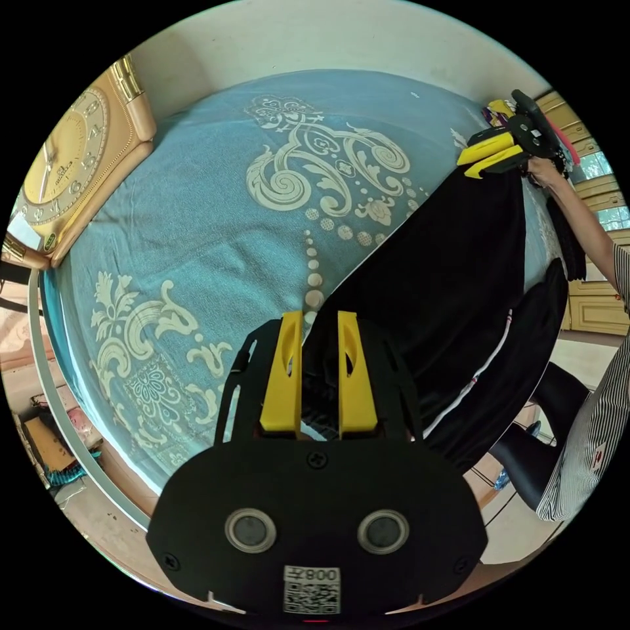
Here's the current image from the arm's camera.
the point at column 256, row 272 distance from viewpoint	0.251 m
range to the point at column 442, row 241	0.268 m
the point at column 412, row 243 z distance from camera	0.267 m
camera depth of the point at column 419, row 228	0.267 m
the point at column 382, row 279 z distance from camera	0.266 m
